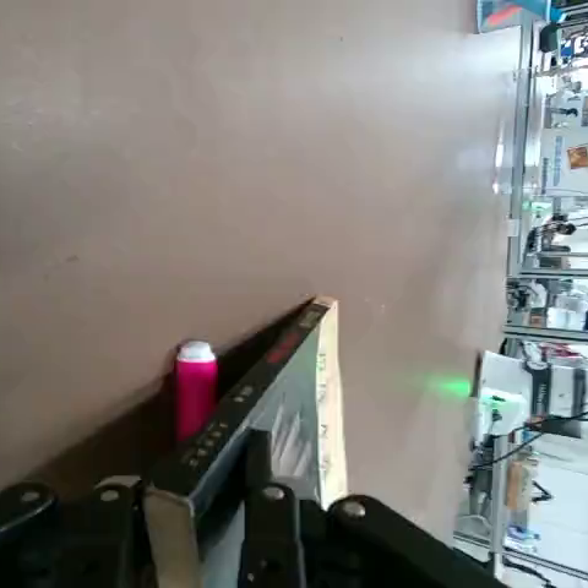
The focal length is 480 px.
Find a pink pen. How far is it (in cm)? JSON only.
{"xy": [196, 361], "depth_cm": 18.8}
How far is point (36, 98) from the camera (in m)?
0.132
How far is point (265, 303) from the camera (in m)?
0.247
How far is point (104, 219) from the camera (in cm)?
15.6
